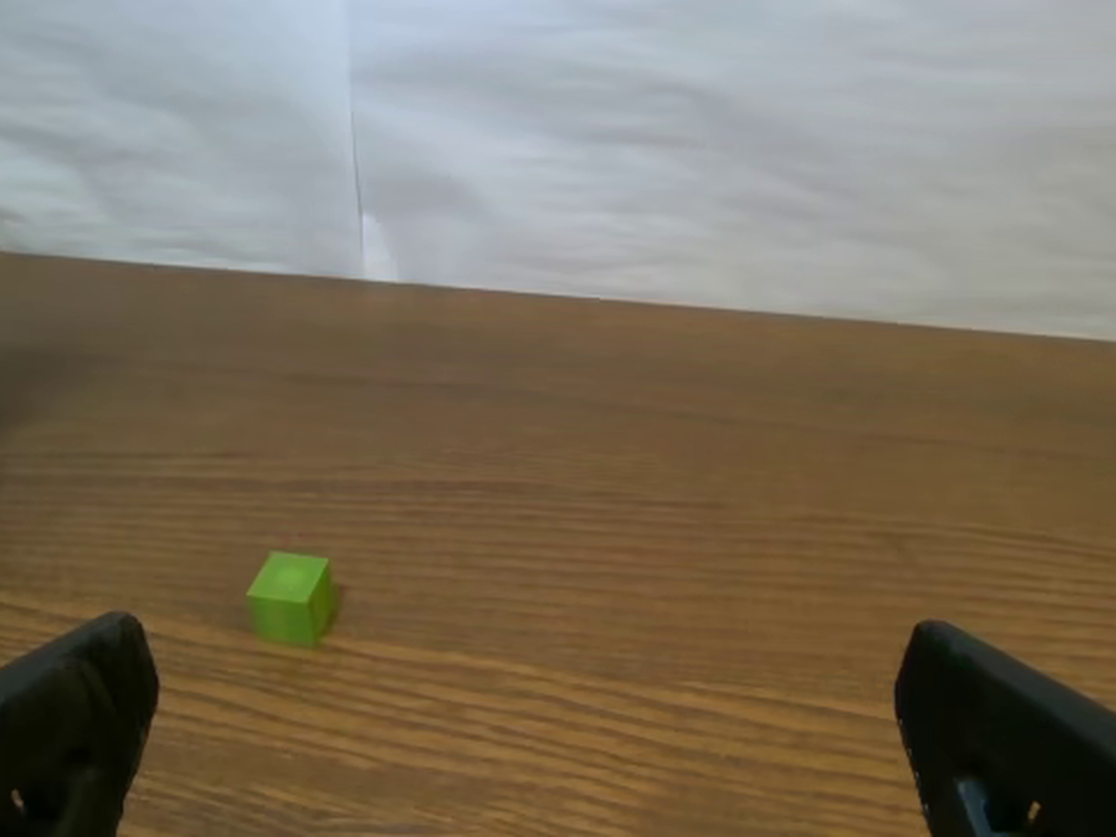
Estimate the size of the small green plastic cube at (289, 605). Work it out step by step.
Physical span ≈ 3.4 cm
Edge pixels: (284, 639), (298, 557)
Span in the image = √((298 − 284)² + (639 − 557)²) = 83 px
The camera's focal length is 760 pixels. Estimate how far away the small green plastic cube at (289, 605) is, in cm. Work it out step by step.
Depth = focal length × physical span / span in the image = 760 × 3.4 / 83 = 31.1 cm
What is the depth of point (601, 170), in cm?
58.5
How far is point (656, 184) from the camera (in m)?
0.58
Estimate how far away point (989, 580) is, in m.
0.36
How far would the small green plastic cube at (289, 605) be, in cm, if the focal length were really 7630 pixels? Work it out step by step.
Depth = focal length × physical span / span in the image = 7630 × 3.4 / 83 = 312.6 cm
